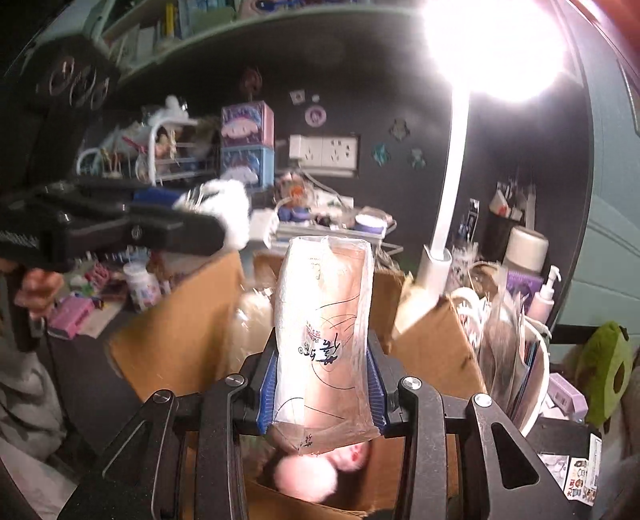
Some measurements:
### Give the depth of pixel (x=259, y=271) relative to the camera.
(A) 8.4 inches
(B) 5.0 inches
(A) 8.4 inches

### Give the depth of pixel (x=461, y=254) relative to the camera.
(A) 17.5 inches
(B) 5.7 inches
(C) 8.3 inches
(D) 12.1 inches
(A) 17.5 inches

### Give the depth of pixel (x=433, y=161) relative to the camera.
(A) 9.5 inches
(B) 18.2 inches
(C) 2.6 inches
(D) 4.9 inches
(B) 18.2 inches

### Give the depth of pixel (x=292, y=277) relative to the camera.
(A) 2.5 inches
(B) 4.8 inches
(B) 4.8 inches

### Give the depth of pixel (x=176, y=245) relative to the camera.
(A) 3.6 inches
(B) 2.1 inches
(A) 3.6 inches

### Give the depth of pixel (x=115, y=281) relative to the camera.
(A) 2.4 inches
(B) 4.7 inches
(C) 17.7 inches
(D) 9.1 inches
(C) 17.7 inches

